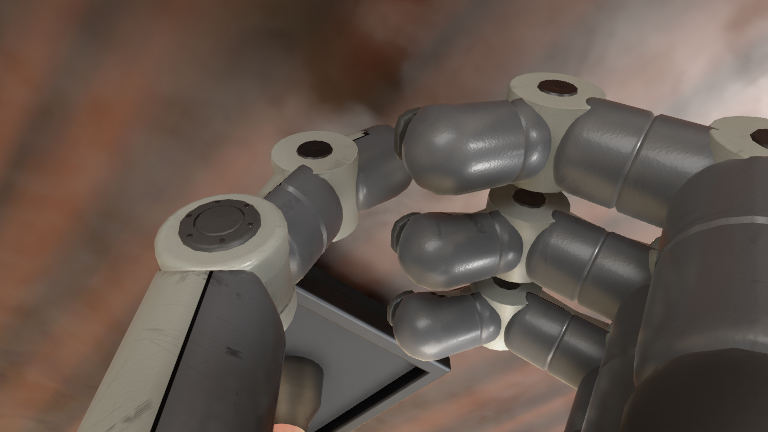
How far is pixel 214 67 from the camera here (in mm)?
163

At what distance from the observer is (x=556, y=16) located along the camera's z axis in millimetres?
152

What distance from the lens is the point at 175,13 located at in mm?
151

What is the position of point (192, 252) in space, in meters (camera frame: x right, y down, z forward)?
(-0.040, 0.008, 0.096)

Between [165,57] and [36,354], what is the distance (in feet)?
0.707

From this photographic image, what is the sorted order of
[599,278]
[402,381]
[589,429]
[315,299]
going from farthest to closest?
[402,381] → [315,299] → [599,278] → [589,429]

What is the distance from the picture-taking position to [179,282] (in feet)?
0.290

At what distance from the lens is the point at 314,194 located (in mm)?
121

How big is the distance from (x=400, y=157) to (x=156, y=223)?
0.484 ft

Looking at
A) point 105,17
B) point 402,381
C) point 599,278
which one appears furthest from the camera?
point 402,381

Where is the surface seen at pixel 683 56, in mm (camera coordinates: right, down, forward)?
(105, -56, 161)

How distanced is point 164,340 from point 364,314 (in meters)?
0.142

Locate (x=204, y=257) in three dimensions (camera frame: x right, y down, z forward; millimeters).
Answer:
(-37, 9, 95)

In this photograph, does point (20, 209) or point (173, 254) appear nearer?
point (173, 254)

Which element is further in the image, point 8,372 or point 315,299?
point 8,372

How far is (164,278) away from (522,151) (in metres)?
0.078

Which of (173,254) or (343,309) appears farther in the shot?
(343,309)

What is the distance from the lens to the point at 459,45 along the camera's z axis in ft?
0.519

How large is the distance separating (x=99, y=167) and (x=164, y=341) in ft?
0.469

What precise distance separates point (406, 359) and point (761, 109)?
0.595ft

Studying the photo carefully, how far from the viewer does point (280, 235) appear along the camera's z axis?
0.336 feet

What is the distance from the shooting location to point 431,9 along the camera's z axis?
0.495ft

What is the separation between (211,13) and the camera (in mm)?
151
